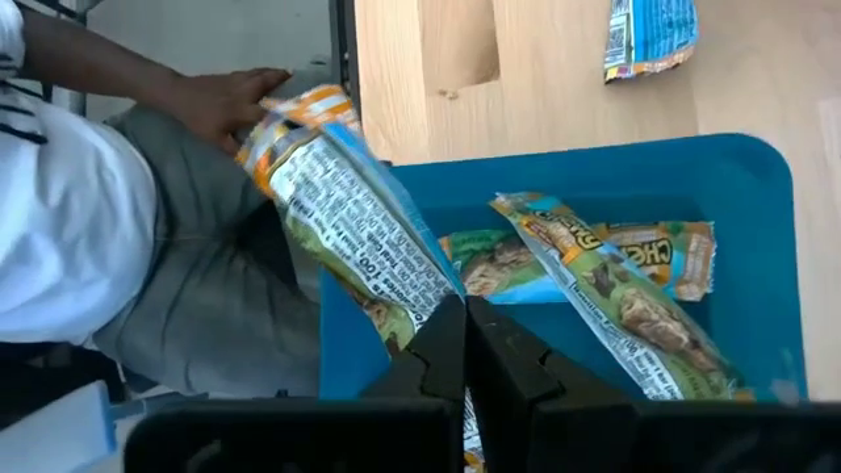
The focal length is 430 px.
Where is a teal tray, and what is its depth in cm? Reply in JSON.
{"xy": [756, 210], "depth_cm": 15.6}
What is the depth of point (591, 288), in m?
0.17
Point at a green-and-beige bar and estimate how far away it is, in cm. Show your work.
Location: (347, 216)
Endpoints: (302, 246), (395, 180)
Size in the image = √((395 - 302)² + (246 - 180)²) = 114 px
Real size ≈ 3.1 cm
Depth = focal length · real size / size in the image = 430 · 3.1 / 114 = 11.7 cm
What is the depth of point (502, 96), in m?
0.24
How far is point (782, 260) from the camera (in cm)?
14.6
